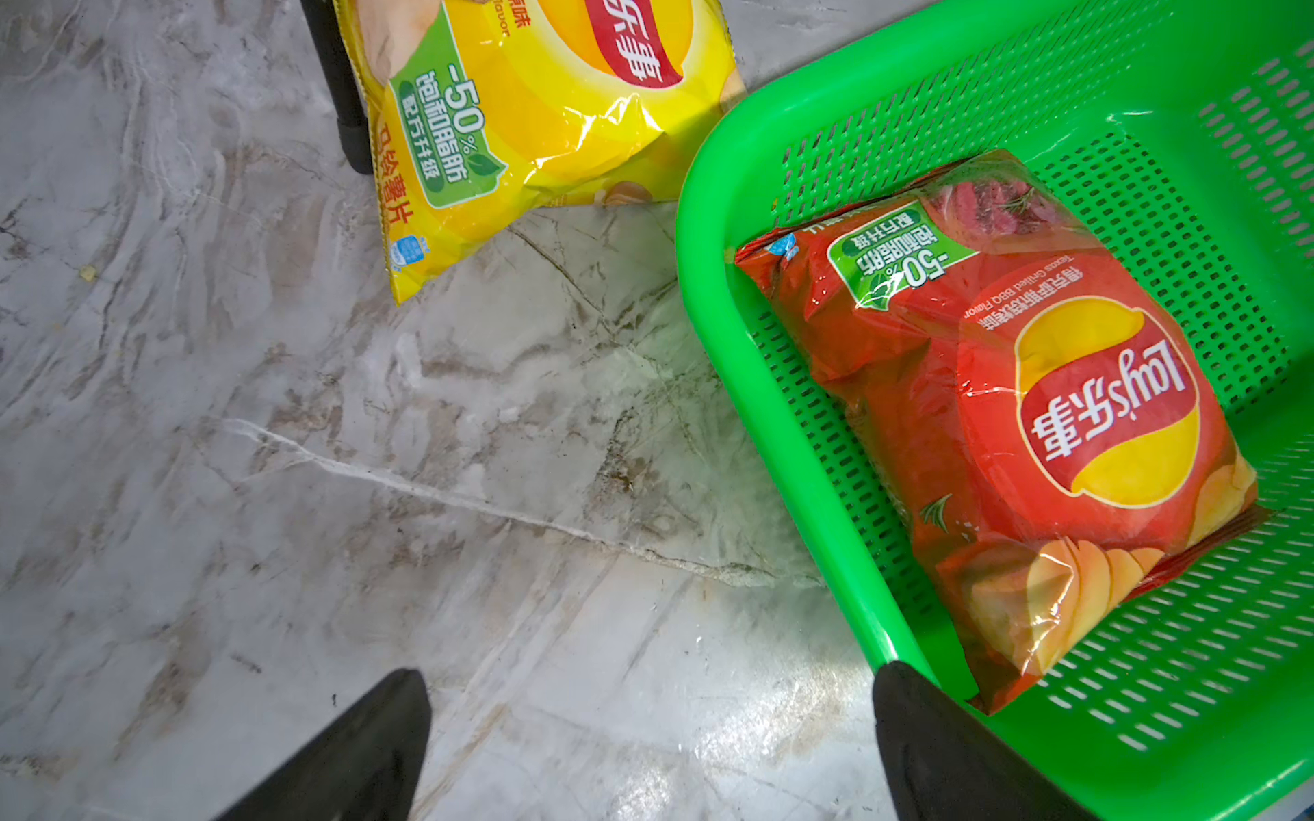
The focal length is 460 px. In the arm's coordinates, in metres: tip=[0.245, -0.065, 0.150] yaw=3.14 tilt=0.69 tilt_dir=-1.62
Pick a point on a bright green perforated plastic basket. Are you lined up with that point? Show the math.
Bright green perforated plastic basket: at (773, 398)
Going straight down, the gripper lands at: (637, 599)
Gap right in the picture ≈ 0.043 m
Gap up in the picture ≈ 0.070 m
Picture right, in the arm's axes = (cos(yaw), sin(yaw)) = (cos(3.14), sin(3.14)) = (-1.000, 0.002)
Picture up, in the arm's axes = (-sin(yaw), cos(yaw)) = (-0.002, -1.000)
Move = gap right * picture right + gap up * picture up = 0.043 * (-1.000, 0.002) + 0.070 * (-0.002, -1.000) = (-0.043, -0.070) m
Goal = tip + move = (0.245, -0.065) + (-0.043, -0.070) = (0.202, -0.135) m
Distance to move = sqrt((-0.043)^2 + (-0.070)^2) = 0.082 m
Lined up (within 0.02 m)? 0.082 >= 0.02, so no
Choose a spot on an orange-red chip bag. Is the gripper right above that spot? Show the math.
Orange-red chip bag: at (1031, 427)
Going straight down, the gripper lands at: (637, 599)
Gap right in the picture ≈ 0.142 m
Gap up in the picture ≈ 0.065 m
Picture right, in the arm's axes = (cos(yaw), sin(yaw)) = (cos(3.14), sin(3.14)) = (-1.000, 0.002)
Picture up, in the arm's axes = (-sin(yaw), cos(yaw)) = (-0.002, -1.000)
Move = gap right * picture right + gap up * picture up = 0.142 * (-1.000, 0.002) + 0.065 * (-0.002, -1.000) = (-0.142, -0.065) m
Goal = tip + move = (0.245, -0.065) + (-0.142, -0.065) = (0.103, -0.130) m
Distance to move = sqrt((-0.142)^2 + (-0.065)^2) = 0.156 m
Lined up (within 0.02 m)? 0.156 >= 0.02, so no
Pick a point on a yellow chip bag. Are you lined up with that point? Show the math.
Yellow chip bag: at (554, 106)
Going straight down, the gripper lands at: (637, 599)
Gap right in the picture ≈ -0.036 m
Gap up in the picture ≈ 0.189 m
Picture right, in the arm's axes = (cos(yaw), sin(yaw)) = (cos(3.14), sin(3.14)) = (-1.000, 0.002)
Picture up, in the arm's axes = (-sin(yaw), cos(yaw)) = (-0.002, -1.000)
Move = gap right * picture right + gap up * picture up = -0.036 * (-1.000, 0.002) + 0.189 * (-0.002, -1.000) = (0.036, -0.189) m
Goal = tip + move = (0.245, -0.065) + (0.036, -0.189) = (0.281, -0.254) m
Distance to move = sqrt(0.036^2 + (-0.189)^2) = 0.192 m
Lined up (within 0.02 m)? 0.192 >= 0.02, so no
